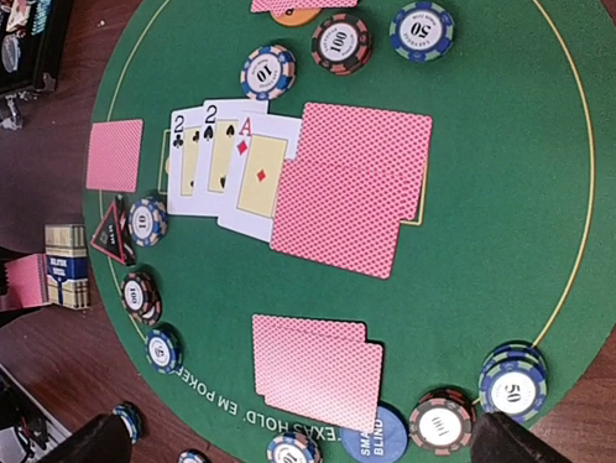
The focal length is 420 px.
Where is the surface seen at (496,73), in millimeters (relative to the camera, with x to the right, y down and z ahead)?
(111, -91, 217)

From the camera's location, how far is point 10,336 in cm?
54.7

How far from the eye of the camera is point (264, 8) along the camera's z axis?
0.284 meters

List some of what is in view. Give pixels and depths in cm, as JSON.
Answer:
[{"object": "red-rimmed triangle marker", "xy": [114, 230], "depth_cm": 36.5}, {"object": "blue disc", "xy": [376, 440], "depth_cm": 25.6}, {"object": "orange disc", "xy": [295, 15], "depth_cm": 27.4}]

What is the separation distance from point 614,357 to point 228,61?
0.336m

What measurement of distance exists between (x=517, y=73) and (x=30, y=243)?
58.0cm

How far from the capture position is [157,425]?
36.9 centimetres

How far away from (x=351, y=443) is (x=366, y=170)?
0.185 m

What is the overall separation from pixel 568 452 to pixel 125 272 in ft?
1.279

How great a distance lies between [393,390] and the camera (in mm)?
254

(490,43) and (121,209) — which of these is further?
(121,209)

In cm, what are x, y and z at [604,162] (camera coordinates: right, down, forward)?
(16.4, -3.7, 19.0)

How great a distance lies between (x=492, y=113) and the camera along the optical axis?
0.219 meters

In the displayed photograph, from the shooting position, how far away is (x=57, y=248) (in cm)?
40.9

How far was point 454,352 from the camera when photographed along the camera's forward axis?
23.5 cm

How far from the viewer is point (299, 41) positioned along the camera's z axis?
0.277m

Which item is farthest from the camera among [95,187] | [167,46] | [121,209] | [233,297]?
[95,187]

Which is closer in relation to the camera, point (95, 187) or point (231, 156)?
point (231, 156)
